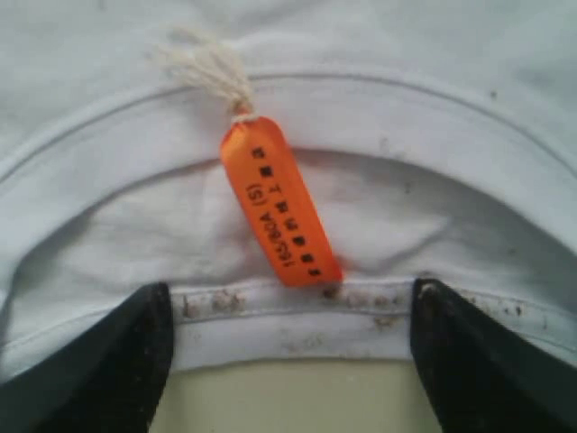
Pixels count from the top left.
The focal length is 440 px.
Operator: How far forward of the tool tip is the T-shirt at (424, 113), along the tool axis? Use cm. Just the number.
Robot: 0.7
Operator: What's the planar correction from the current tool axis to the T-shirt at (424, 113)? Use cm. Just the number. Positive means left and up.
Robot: -3.2, 5.3
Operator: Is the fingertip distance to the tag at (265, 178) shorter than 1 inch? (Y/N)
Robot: N
